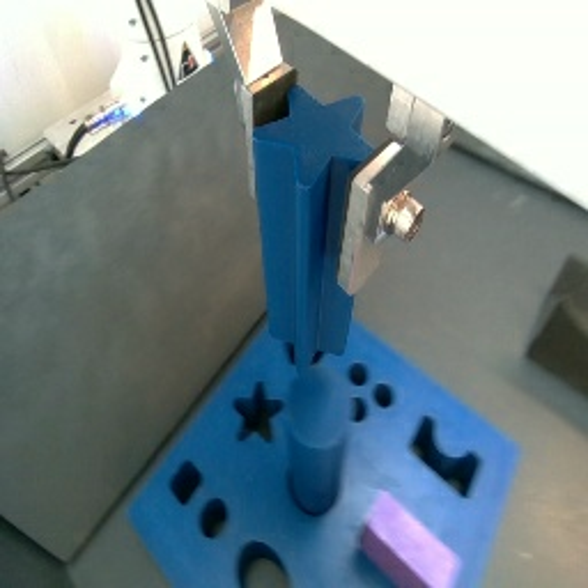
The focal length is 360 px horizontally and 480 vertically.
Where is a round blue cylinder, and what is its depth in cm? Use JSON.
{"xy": [320, 396], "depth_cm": 21.4}
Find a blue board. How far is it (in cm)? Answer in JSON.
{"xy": [219, 499], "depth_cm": 28.6}
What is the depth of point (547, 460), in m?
0.335
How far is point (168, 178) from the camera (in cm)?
36.6
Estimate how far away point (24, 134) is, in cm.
71.1
